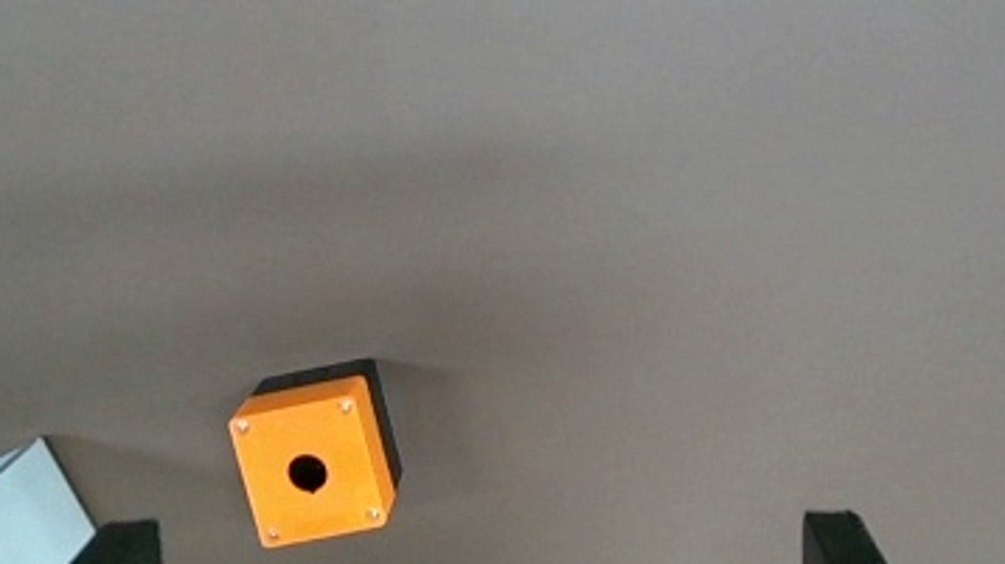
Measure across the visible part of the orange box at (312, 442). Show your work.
Physical span ~ 9.0 cm
Opposite edges: (297, 375), (334, 534)
Apparent span = sqrt((334 - 297)**2 + (534 - 375)**2) = 163 px
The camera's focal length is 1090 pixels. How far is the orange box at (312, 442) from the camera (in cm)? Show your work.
Depth = focal length * physical span / apparent span = 1090 * 9.0 / 163 = 60.2 cm
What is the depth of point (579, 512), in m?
0.664
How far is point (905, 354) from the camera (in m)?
0.647
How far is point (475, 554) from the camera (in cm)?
66.9
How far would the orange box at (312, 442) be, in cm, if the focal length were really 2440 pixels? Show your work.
Depth = focal length * physical span / apparent span = 2440 * 9.0 / 163 = 134.7 cm
